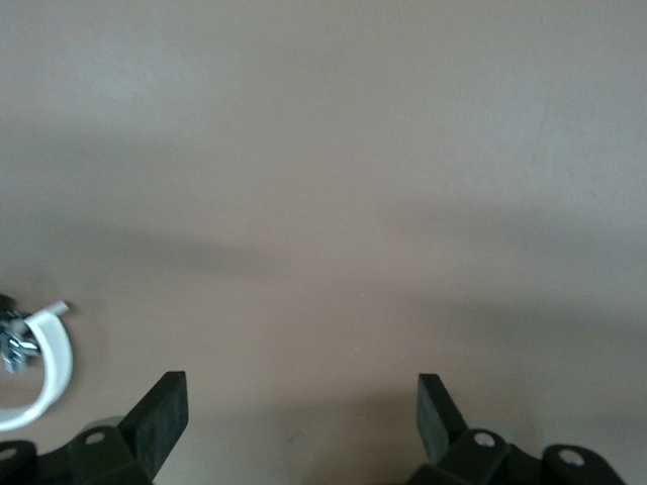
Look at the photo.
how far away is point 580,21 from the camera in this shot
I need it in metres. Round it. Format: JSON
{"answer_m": 0.32}
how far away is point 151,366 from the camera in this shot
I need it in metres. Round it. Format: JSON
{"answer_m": 0.40}
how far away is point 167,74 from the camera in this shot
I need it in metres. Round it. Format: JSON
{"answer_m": 0.33}
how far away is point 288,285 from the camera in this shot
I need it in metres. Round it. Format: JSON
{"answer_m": 0.38}
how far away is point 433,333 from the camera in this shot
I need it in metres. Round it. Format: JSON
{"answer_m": 0.39}
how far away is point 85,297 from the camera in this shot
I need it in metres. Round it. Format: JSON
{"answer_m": 0.38}
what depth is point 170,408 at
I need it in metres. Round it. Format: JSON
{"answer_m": 0.14}
